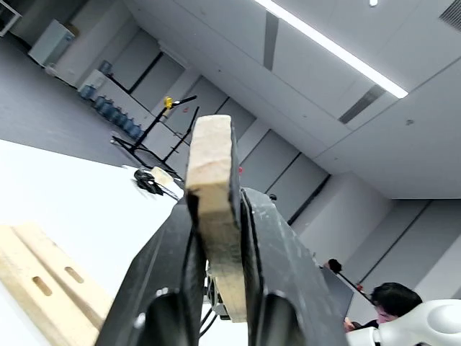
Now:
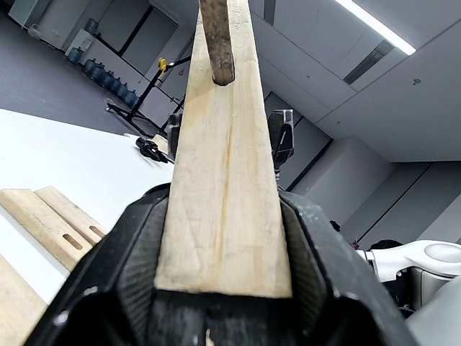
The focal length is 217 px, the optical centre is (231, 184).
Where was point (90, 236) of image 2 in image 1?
[64, 278]
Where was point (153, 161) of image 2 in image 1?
[148, 194]
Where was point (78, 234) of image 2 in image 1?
[50, 277]
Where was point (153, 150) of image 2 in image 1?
[150, 182]
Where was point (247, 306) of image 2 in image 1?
moved
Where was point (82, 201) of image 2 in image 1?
[63, 237]
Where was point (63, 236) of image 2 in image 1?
[33, 278]
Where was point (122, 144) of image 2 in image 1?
[119, 176]
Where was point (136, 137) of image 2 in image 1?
[135, 169]
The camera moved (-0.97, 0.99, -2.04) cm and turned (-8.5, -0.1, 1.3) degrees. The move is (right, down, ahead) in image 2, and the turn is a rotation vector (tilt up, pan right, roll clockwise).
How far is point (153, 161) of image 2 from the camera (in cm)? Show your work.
Match in image 1: (148, 194)
Lens distortion: small
Corrected for the turn = (148, 194) rotated by (8.5, 0.1, -1.3) degrees = (148, 164)
Disparity in x = 148 - 153 = -5 px, too small to triangulate
Depth by eye ≈ 86.1 cm
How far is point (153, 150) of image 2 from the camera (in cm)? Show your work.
Match in image 1: (150, 182)
Lens distortion: small
Corrected for the turn = (150, 182) rotated by (8.5, 0.1, -1.3) degrees = (149, 151)
Disparity in x = 149 - 153 = -4 px, too small to triangulate
Depth by eye ≈ 84.5 cm
